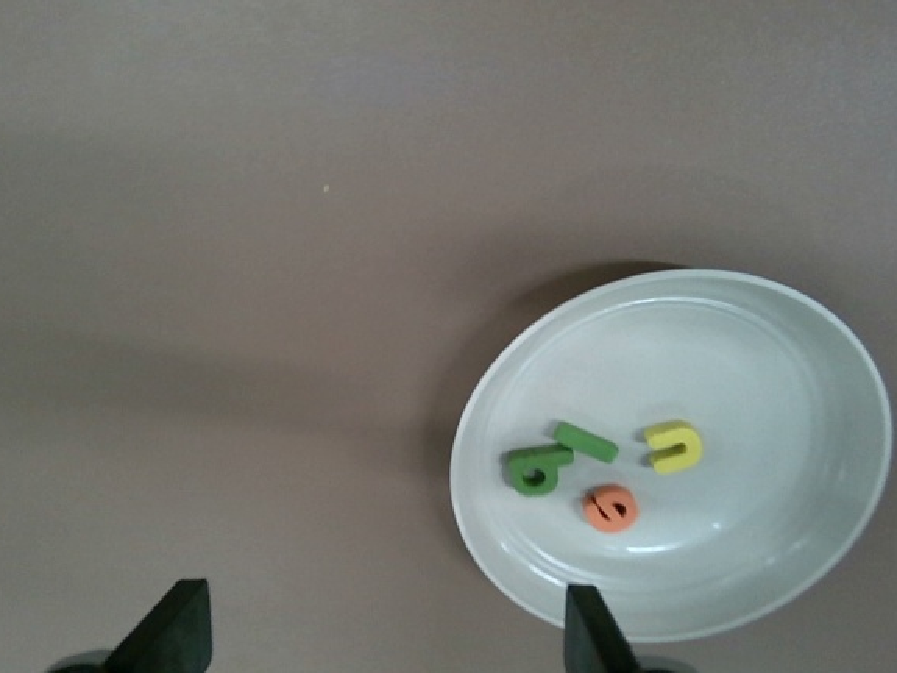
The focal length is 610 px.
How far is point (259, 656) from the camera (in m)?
0.36
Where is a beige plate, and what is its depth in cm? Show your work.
Location: (805, 359)
Endpoints: (451, 456), (889, 456)
Size in the image = 889 - 451 = 438 px
Physical size ≈ 19.4 cm
Distance from the camera = focal length · physical size / size in the image = 610 · 19.4 / 438 = 27.0 cm
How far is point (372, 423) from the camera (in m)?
0.30
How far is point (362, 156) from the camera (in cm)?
25.4
